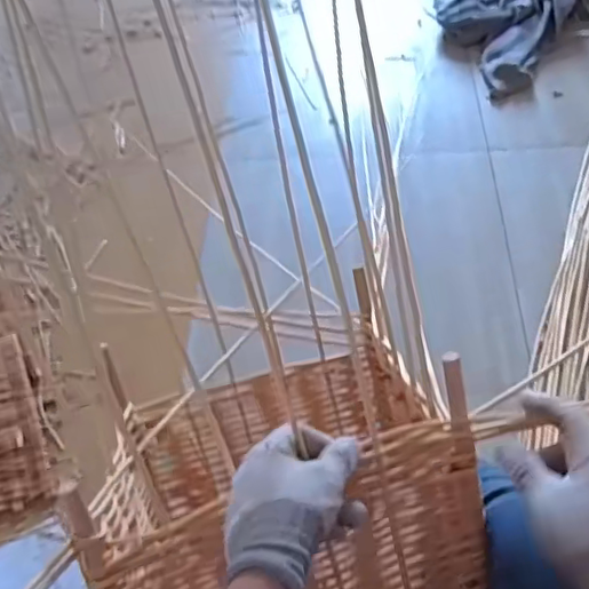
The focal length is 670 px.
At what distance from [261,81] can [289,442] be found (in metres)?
1.131

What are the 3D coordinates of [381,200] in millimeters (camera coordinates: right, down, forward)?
(139, -148, 1052)

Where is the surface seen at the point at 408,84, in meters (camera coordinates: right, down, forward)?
(0.276, -0.502, 1.588)

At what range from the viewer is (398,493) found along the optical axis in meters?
0.548

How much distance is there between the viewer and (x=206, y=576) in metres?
0.527

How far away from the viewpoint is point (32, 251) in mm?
1360

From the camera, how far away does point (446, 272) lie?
4.011 ft

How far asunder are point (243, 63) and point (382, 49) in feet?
1.277

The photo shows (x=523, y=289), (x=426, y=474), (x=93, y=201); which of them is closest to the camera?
(x=426, y=474)

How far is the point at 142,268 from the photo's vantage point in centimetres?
143.9

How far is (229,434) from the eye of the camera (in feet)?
2.555

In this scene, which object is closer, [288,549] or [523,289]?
[288,549]

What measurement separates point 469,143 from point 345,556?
1.084 metres

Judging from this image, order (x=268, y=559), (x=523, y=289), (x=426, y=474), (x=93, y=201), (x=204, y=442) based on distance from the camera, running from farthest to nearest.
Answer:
(x=93, y=201) → (x=523, y=289) → (x=204, y=442) → (x=426, y=474) → (x=268, y=559)

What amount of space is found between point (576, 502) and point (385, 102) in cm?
125.9

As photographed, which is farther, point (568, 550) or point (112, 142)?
point (112, 142)

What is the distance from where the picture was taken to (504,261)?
4.049ft

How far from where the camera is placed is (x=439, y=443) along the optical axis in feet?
1.769

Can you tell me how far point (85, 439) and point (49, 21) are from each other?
130.1 centimetres

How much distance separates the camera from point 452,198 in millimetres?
1340

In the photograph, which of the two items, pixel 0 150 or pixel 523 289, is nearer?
pixel 523 289

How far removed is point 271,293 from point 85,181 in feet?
2.348

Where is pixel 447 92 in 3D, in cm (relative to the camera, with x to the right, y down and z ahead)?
(35.9, -47.1, 154.0)
